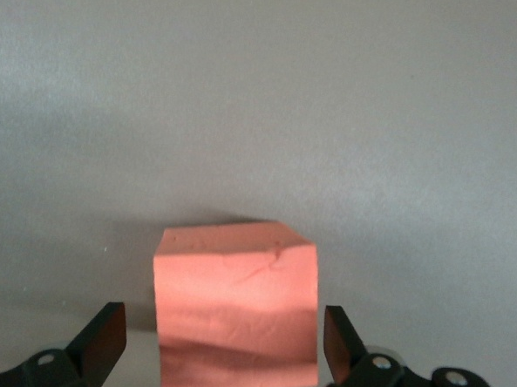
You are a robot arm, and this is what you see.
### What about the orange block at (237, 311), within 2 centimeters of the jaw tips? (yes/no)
No.

